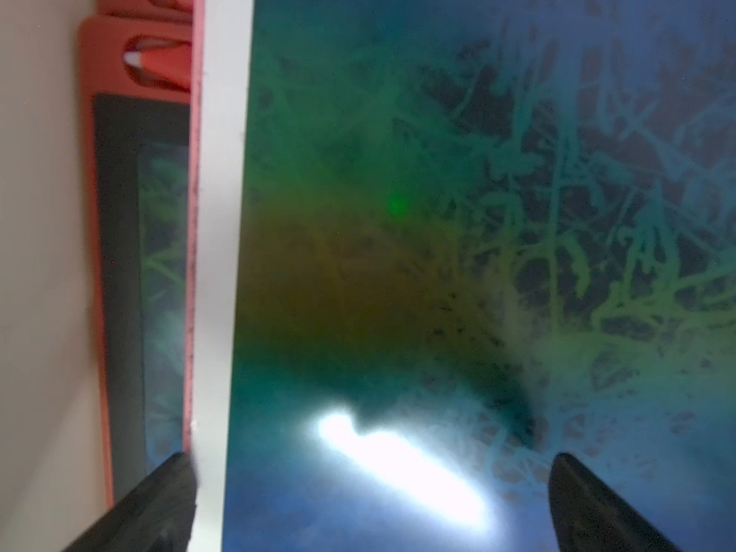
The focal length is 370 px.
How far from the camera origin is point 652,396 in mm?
99

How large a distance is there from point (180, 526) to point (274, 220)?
2.71 inches

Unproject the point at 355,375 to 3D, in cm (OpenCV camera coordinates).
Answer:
(-0.3, 2.3, 9.3)

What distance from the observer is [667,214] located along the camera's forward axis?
0.086 metres

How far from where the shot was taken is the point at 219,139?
77 mm

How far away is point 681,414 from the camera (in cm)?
10.1

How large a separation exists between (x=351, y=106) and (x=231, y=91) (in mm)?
24

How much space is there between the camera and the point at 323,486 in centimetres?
10.1

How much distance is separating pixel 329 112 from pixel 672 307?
95mm

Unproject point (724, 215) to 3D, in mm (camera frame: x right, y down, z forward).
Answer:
(86, -14, 87)

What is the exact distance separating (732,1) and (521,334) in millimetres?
80

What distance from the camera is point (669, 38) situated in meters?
0.076

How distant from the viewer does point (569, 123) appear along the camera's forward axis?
0.261 ft

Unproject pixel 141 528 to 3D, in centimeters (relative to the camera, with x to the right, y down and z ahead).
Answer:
(-4.3, 4.5, 7.4)

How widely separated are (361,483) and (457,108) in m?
0.091

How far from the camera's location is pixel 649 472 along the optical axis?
0.349 ft

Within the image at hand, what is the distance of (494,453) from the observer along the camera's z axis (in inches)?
3.99

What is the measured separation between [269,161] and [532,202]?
0.059 m

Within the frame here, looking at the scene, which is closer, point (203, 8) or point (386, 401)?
point (203, 8)

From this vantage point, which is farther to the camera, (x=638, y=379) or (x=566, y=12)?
(x=638, y=379)

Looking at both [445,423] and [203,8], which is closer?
[203,8]
